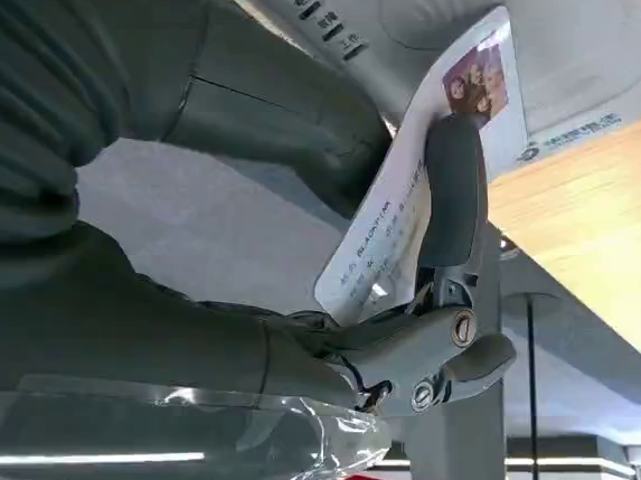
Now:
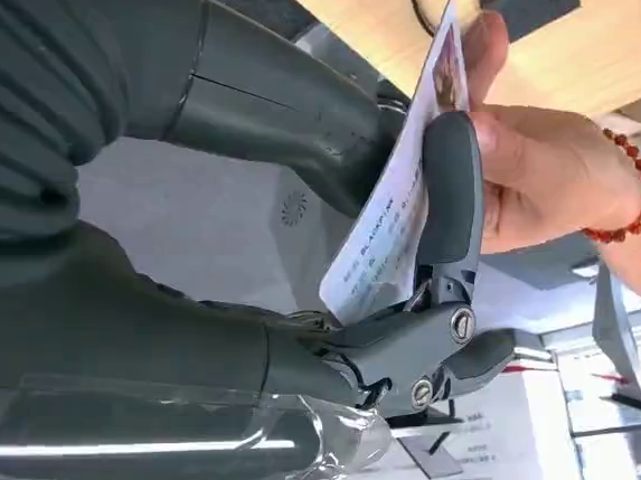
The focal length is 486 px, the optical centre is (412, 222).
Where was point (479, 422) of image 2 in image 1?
out of view
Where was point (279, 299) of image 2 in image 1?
hidden
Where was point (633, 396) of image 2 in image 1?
out of view
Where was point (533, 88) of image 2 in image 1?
out of view
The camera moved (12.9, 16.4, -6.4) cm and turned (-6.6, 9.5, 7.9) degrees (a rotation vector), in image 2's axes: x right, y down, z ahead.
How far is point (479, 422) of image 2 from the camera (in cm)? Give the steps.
In image 1: out of view, so can't triangulate
Depth ≈ 494.4 cm
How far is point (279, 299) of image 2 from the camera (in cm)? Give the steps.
In image 1: hidden, so can't triangulate
Depth ≈ 342.8 cm
